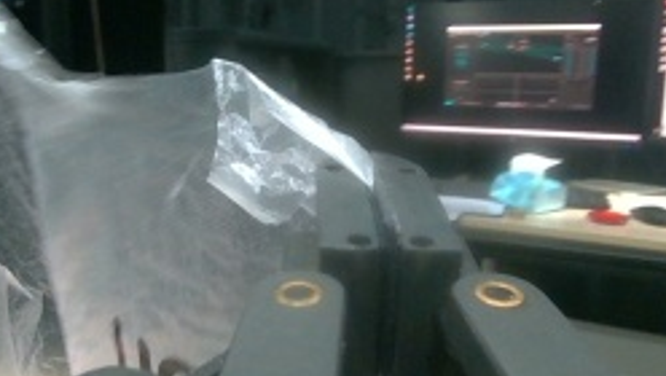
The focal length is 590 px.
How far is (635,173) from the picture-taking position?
4.985 ft

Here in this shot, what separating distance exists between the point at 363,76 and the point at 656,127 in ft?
2.956

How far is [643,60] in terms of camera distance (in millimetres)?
1374

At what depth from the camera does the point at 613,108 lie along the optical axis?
141.6cm

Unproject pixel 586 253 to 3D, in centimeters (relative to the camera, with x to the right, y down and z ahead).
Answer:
(45.0, 11.7, 104.7)

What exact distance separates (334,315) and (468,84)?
1.544 m

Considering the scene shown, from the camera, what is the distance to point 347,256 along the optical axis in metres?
0.082

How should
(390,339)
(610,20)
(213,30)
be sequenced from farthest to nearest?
1. (213,30)
2. (610,20)
3. (390,339)

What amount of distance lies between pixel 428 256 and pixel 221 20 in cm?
223.1

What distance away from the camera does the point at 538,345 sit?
6.3 centimetres

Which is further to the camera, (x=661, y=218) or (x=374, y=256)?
(x=661, y=218)

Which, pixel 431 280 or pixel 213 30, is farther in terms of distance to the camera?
pixel 213 30

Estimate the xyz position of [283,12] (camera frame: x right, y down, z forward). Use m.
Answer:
(-0.179, -0.632, 2.090)

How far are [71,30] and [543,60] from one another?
1304 millimetres

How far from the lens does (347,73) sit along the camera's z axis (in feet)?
6.519

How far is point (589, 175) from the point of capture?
1585 mm

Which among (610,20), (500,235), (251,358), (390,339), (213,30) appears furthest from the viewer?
(213,30)

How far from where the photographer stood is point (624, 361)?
1.539 metres

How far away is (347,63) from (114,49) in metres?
0.762

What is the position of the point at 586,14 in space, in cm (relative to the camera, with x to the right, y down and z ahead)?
(61.1, -41.8, 141.7)

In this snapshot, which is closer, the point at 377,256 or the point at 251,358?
the point at 251,358

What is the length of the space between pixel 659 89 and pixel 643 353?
26.44 inches

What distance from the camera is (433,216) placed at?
90 millimetres
